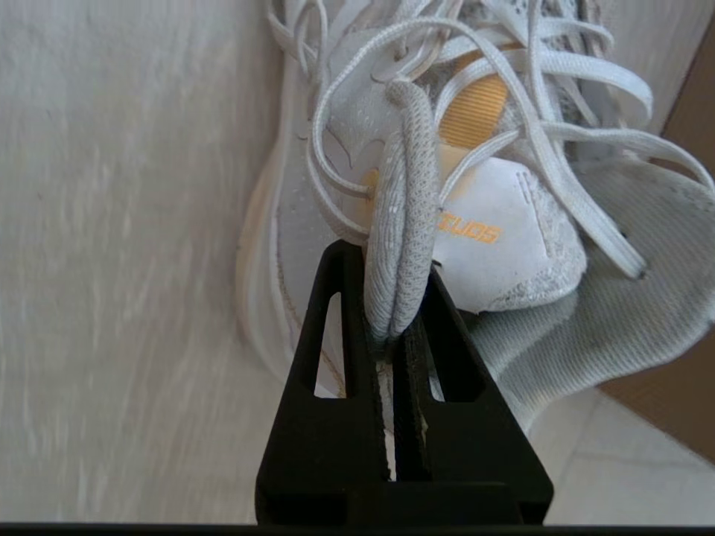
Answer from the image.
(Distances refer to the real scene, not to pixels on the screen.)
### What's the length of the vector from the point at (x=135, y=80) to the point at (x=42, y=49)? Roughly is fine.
Roughly 3 centimetres

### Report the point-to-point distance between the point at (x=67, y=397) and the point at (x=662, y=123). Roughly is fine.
Roughly 33 centimetres

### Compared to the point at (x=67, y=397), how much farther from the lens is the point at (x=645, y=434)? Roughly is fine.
Roughly 17 centimetres

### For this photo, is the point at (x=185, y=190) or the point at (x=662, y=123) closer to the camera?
The point at (x=185, y=190)

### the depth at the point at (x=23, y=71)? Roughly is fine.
Roughly 16 centimetres

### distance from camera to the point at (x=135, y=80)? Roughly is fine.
Roughly 17 centimetres

